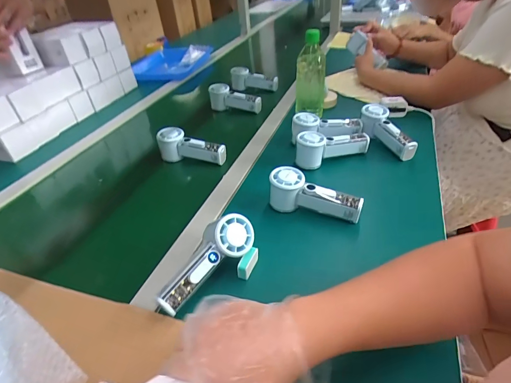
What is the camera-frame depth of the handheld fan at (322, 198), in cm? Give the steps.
Edges: (269, 185), (364, 200)
Actual size parallel to the image plane: about 15.9 cm
Size in pixels = sqrt((364 - 269)^2 + (200 - 185)^2) = 96 px
Focal length: about 320 px
Distance = focal length * actual size / size in pixels = 320 * 15.9 / 96 = 53.0 cm
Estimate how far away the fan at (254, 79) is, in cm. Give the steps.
Edges: (231, 78), (278, 79)
Actual size parallel to the image plane: about 15.2 cm
Size in pixels = sqrt((278 - 231)^2 + (79 - 78)^2) = 47 px
Distance = focal length * actual size / size in pixels = 320 * 15.2 / 47 = 103.5 cm
